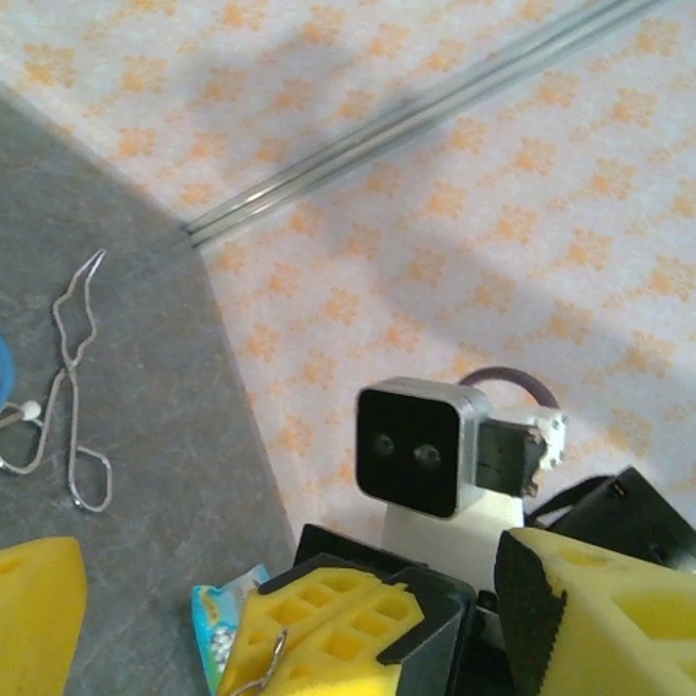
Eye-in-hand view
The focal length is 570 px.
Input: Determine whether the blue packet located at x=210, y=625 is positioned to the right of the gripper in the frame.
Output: no
